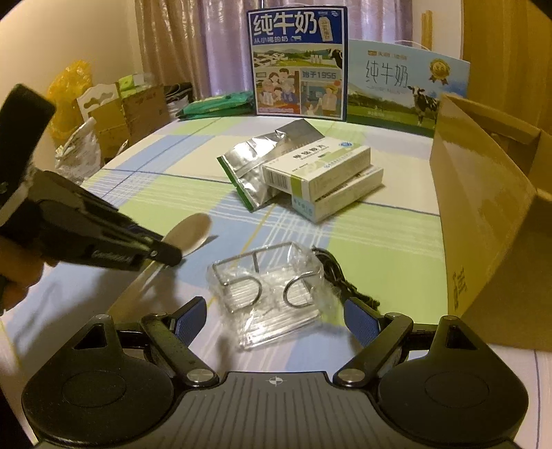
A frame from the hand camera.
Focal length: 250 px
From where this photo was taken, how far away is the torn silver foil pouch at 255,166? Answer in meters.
Close to 0.301m.

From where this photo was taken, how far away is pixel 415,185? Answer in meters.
Close to 0.322m.

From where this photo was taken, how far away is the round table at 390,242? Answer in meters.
Close to 0.244m.

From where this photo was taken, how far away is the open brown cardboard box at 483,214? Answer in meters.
Close to 0.138m.

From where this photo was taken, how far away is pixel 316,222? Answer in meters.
Close to 0.271m.

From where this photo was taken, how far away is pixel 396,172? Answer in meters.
Close to 0.351m.

